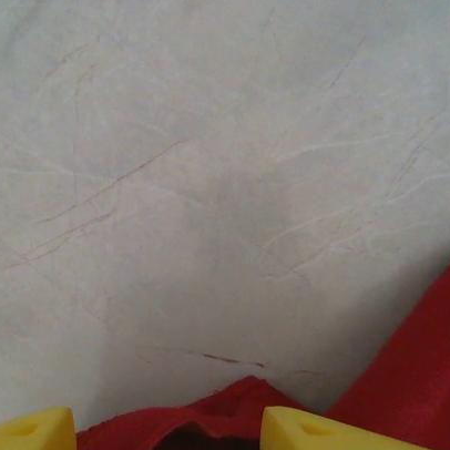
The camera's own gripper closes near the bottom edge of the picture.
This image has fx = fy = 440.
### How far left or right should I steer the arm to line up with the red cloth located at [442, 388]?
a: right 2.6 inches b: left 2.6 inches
a

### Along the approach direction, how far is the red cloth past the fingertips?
0.4 inches

